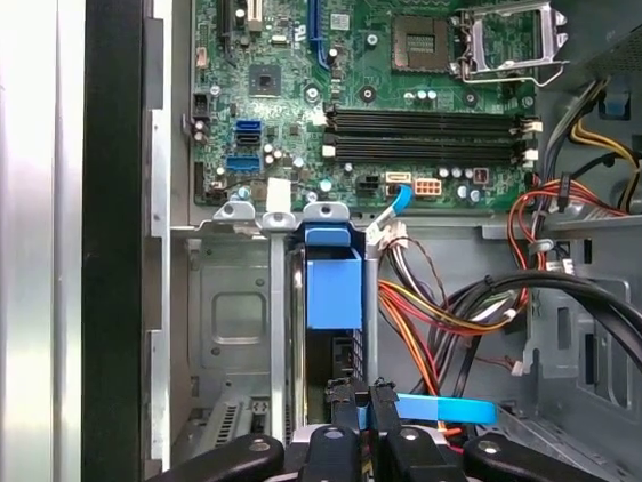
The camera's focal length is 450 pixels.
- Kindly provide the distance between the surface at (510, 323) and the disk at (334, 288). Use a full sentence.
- The real-world distance between the surface at (510, 323) and the disk at (334, 288) is approximately 8.4 inches.
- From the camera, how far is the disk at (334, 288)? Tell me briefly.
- The disk at (334, 288) sits 6.8 inches from the camera.
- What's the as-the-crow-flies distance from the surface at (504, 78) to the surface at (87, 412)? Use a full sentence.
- Measured in 3D, the distance from the surface at (504, 78) to the surface at (87, 412) is 12.8 inches.
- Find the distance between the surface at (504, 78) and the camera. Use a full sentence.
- The estimated depth of the surface at (504, 78) from the camera is 12.7 inches.
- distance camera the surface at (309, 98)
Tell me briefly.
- The surface at (309, 98) is at a depth of 12.4 inches.
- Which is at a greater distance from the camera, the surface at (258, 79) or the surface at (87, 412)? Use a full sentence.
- Of the surface at (258, 79) and the surface at (87, 412), the one sitting further away is the surface at (258, 79).
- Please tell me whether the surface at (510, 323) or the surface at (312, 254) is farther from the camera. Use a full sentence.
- Of the two, the surface at (510, 323) and the surface at (312, 254), the farther is the surface at (510, 323).
